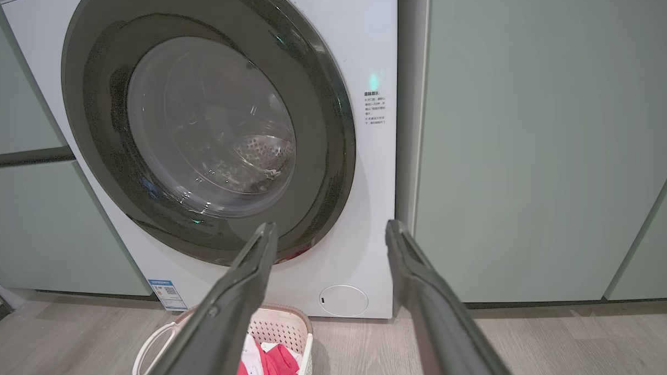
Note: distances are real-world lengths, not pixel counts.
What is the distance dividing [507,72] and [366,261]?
1.315 feet

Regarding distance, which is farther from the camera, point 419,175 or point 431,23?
point 419,175

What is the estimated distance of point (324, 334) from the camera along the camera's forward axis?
64.0 cm

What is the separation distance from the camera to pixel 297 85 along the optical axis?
0.37 m

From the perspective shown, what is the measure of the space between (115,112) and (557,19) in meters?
0.67

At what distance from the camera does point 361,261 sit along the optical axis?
0.55 meters

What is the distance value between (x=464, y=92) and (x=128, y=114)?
0.55 metres

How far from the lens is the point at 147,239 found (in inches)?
22.83

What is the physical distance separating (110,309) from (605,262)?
127.1 centimetres

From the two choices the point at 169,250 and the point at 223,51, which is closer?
the point at 223,51

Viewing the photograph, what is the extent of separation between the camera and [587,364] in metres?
0.53

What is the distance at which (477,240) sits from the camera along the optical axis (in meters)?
0.51

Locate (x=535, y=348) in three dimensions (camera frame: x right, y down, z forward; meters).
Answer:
(0.442, 0.352, 0.570)

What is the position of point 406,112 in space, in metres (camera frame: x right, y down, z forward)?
(0.114, -0.117, 0.419)

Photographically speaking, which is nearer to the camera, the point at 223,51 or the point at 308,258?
the point at 223,51

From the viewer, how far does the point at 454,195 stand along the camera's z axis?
466mm

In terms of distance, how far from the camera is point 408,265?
0.08m
